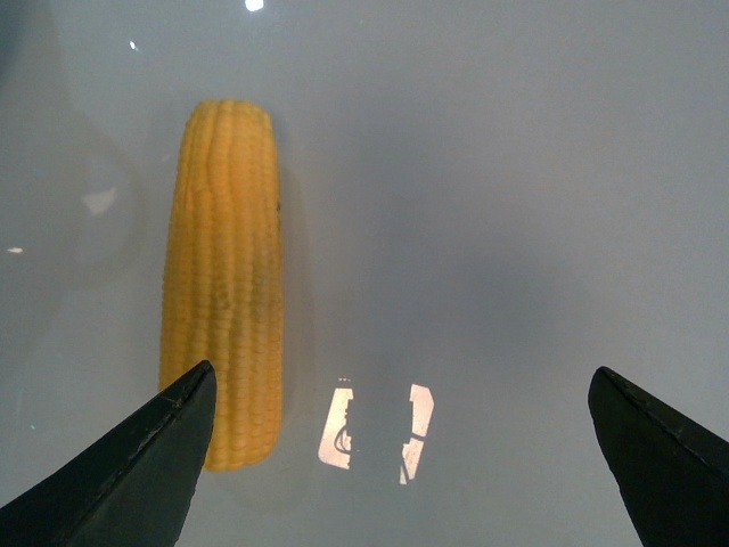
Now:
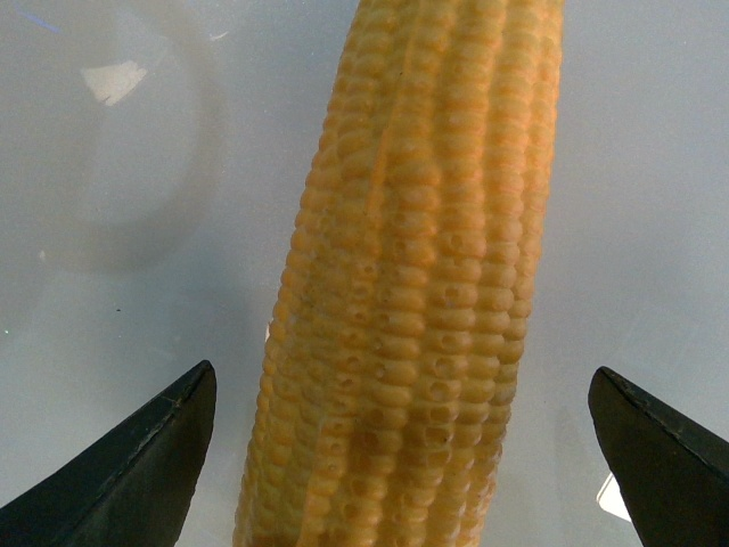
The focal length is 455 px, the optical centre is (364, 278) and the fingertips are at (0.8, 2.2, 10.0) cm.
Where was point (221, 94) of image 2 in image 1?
[146, 202]
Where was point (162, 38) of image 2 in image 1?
[121, 173]
